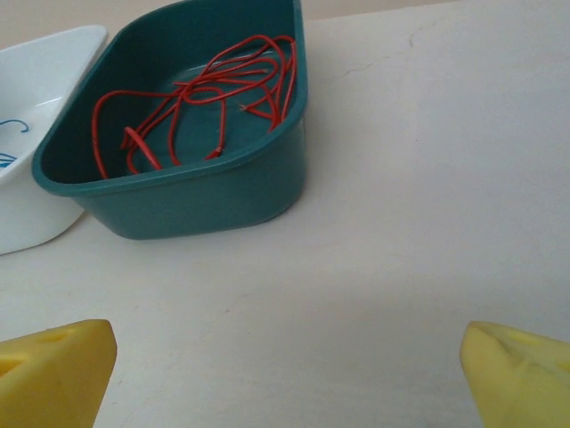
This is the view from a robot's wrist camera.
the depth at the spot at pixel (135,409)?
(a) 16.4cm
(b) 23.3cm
(a) 16.4cm
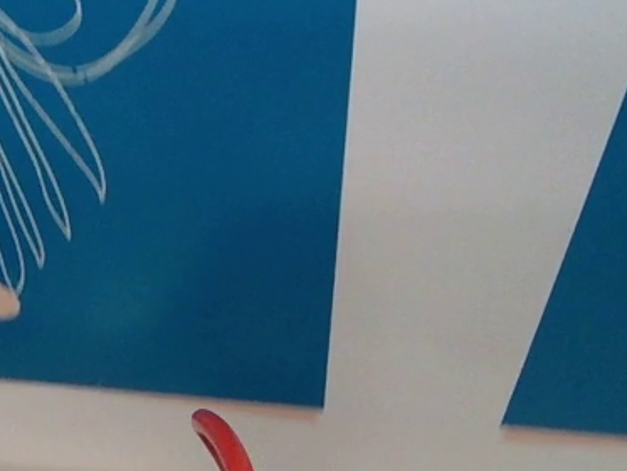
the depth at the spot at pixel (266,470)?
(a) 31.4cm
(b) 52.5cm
(b) 52.5cm
